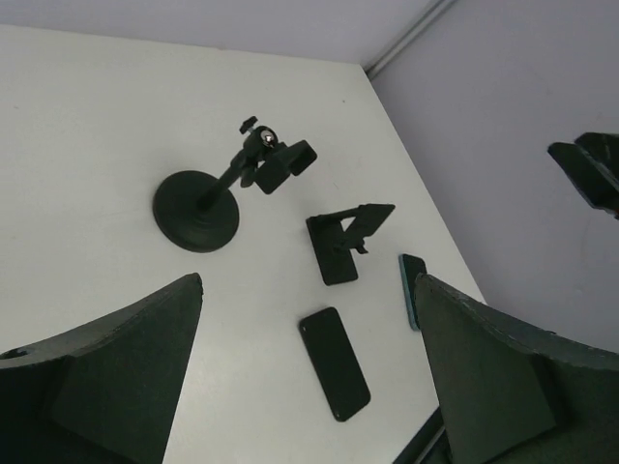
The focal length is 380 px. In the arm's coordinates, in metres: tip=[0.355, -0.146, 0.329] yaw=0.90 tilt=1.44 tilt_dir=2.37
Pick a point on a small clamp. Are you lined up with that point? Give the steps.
Small clamp: at (277, 164)
Spot straight below the gripper: (115, 382)
Error right in the picture ≈ 0.056 m
Error up in the picture ≈ 0.174 m
Picture right, in the arm's axes = (cos(yaw), sin(yaw)) = (cos(0.90), sin(0.90)) = (0.622, 0.783)
Picture up, in the arm's axes = (-sin(yaw), cos(yaw)) = (-0.783, 0.622)
Move = error right × picture right + error up × picture up = 0.056 × (0.622, 0.783) + 0.174 × (-0.783, 0.622) = (-0.101, 0.152) m
Target = tip + move = (0.355, -0.146) + (-0.101, 0.152) = (0.254, 0.006) m
Length of the move = √((-0.101)² + 0.152²) = 0.182 m
Lined up (within 0.02 m)? 0.182 ≥ 0.02, so no
